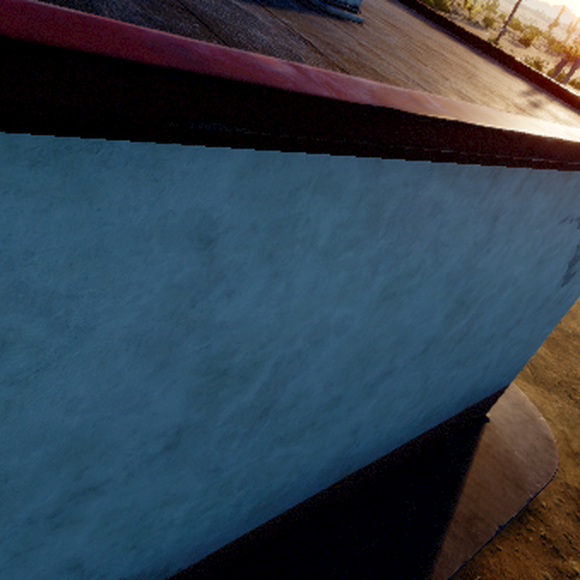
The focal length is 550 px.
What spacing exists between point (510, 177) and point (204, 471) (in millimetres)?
2872

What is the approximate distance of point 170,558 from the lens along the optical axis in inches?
185

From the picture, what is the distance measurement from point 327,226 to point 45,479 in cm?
178

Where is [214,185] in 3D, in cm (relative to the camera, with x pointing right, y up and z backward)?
(-28, 42, -215)

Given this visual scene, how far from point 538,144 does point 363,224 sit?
1396 millimetres

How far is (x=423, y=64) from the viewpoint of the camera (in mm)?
4556

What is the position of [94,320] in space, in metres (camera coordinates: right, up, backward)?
(-0.75, -0.10, -2.33)

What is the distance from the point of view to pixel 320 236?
2803mm

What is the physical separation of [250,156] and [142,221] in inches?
18.4

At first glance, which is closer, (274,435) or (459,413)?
(274,435)

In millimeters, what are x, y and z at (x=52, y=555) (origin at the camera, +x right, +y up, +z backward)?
(-1274, -1419, -3521)

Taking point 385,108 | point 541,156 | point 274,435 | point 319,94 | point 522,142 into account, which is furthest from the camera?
point 274,435

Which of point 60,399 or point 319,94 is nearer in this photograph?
point 319,94

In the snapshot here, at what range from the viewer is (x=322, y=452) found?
522 centimetres

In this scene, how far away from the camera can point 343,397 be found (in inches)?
181

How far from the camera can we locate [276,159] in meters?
2.23

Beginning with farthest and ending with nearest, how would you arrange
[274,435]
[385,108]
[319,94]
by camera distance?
[274,435], [385,108], [319,94]

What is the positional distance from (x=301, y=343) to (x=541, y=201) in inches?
93.3

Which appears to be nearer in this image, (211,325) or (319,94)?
(319,94)

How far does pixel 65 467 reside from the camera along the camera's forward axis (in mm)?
2968

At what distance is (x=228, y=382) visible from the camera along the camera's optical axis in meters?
3.31

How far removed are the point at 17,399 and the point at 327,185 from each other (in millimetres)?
1528

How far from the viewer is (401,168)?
2.77 m
